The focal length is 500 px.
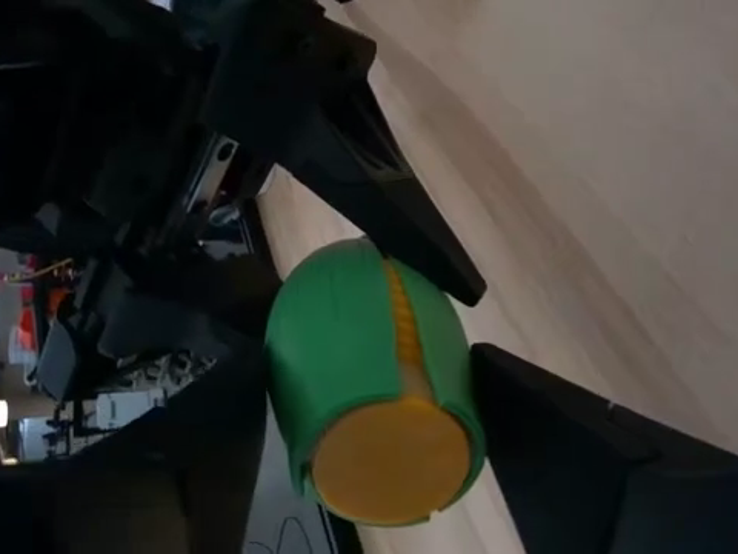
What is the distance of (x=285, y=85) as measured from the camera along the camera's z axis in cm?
10.8

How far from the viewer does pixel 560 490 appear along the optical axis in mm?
75

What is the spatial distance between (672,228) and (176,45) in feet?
0.574

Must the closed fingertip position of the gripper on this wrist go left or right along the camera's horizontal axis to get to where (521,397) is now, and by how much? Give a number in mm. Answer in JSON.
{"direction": "right", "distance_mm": 24}

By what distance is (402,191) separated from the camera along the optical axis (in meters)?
0.120

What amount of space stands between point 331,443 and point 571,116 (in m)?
0.195

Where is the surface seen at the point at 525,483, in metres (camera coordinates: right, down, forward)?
(0.026, 0.035, 0.086)

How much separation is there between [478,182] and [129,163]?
0.186 m

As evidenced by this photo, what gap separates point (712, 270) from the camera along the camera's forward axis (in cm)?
17.5

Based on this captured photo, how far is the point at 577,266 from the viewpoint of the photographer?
219mm

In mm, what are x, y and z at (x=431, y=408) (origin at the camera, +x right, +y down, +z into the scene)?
(10, 21, 79)

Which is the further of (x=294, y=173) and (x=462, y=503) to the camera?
(x=462, y=503)

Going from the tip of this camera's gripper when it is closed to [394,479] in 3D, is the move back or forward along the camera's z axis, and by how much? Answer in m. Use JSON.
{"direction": "back", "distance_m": 0.027}

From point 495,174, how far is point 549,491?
0.203 meters

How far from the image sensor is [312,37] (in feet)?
0.374

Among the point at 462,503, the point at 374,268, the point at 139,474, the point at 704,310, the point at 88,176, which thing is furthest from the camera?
the point at 462,503

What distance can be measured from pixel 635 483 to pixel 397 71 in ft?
1.043

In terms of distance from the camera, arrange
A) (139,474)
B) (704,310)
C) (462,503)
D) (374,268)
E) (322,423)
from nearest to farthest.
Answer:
(139,474) → (322,423) → (374,268) → (704,310) → (462,503)

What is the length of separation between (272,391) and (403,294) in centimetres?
3.1

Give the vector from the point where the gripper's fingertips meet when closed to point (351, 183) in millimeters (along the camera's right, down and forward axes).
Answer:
(-6, -41, 4)

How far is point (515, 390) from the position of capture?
8.7 centimetres

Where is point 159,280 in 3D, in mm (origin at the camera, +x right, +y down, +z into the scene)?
(-62, 1, 141)

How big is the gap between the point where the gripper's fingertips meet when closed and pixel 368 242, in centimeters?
2.9

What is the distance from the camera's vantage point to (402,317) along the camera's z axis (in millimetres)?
92

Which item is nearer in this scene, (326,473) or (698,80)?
(326,473)

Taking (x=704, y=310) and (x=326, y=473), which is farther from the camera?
(x=704, y=310)

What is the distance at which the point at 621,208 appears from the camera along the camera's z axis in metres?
0.202
